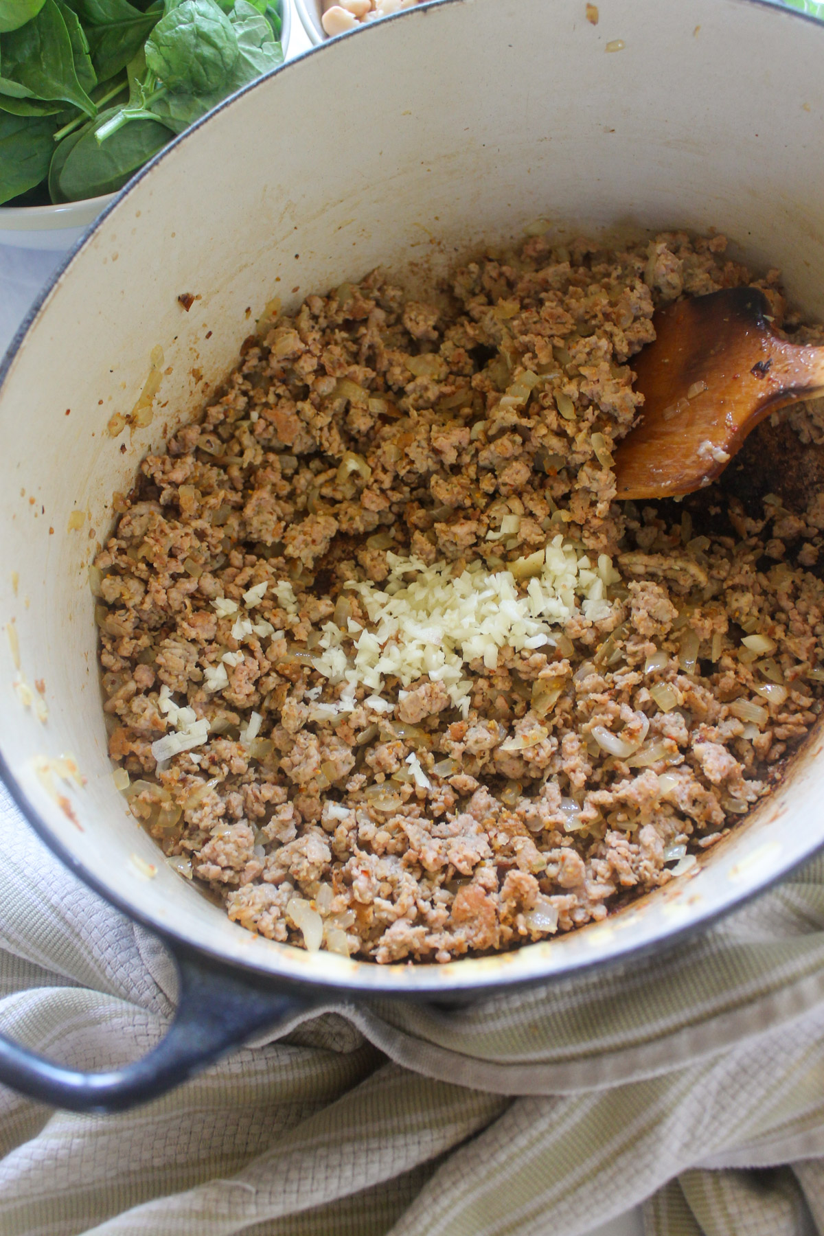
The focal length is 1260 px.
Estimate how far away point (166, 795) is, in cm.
46.1
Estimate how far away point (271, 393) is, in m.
0.511
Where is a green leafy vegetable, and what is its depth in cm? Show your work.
Pixel: (109, 158)
Endpoints: (60, 188), (165, 128)
Size in pixels = √((165 − 60)² + (188 − 128)²) = 121 px
Real size ≈ 5.0 cm
Depth = focal length × real size / size in pixels = 1260 × 5.0 / 121 = 52.1 cm
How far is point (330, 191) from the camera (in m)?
0.493
